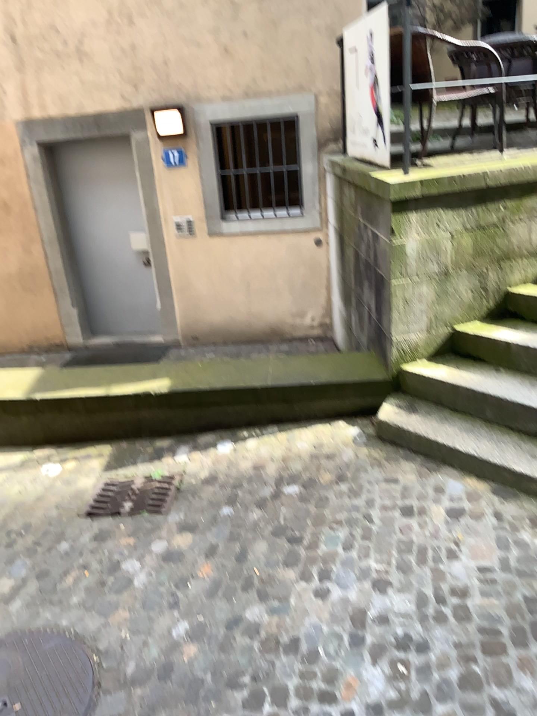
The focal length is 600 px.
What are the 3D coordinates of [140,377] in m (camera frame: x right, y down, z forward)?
(-0.84, 0.18, 3.94)

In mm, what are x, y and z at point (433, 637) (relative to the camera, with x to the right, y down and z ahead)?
(617, 1068, 2221)

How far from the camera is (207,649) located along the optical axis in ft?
7.58

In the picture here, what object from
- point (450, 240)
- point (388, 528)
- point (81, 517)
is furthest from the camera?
point (450, 240)

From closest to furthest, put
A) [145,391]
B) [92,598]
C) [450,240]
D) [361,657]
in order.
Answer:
[361,657] < [92,598] < [450,240] < [145,391]

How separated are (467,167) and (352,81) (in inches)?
38.6

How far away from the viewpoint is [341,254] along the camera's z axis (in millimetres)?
4125

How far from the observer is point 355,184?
377 centimetres

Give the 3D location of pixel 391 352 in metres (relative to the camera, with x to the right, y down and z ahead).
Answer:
(0.78, 0.01, 3.78)

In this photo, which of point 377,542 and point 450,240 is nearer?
point 377,542

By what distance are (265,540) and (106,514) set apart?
93 cm

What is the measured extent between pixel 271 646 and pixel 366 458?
1.31 meters

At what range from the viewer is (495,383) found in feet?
11.1

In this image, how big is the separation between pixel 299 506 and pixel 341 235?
1.92 metres

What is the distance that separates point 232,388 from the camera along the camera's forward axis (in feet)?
12.7

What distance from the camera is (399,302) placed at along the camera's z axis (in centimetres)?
362

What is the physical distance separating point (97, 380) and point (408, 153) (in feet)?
8.07

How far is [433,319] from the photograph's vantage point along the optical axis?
3.72 m

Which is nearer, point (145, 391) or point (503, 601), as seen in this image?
point (503, 601)

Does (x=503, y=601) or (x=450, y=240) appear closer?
(x=503, y=601)

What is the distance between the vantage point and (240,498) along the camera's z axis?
3201mm

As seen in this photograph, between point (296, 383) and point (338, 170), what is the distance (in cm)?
142

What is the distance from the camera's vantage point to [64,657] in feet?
7.71
